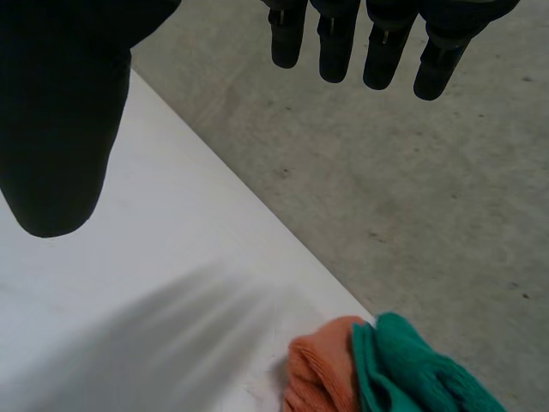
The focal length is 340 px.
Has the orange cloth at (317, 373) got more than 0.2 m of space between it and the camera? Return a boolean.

True

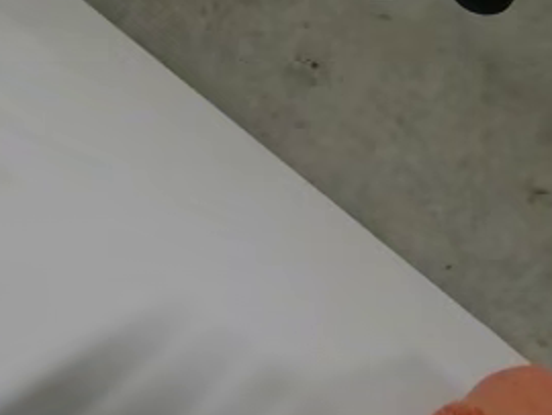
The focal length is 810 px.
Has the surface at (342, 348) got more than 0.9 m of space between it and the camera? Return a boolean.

False

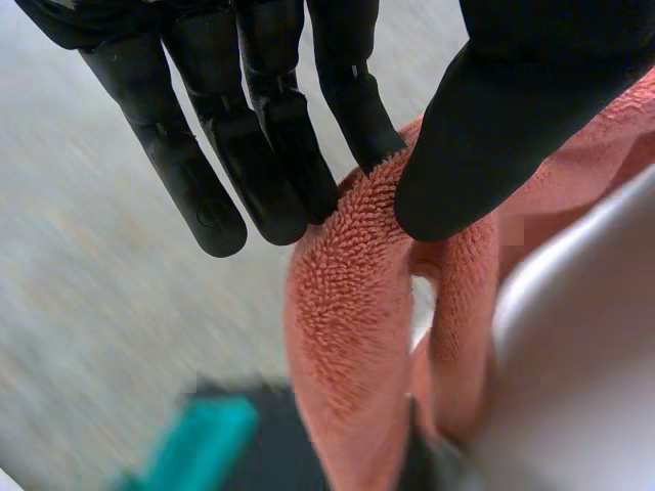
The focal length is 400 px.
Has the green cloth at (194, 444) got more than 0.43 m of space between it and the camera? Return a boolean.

False

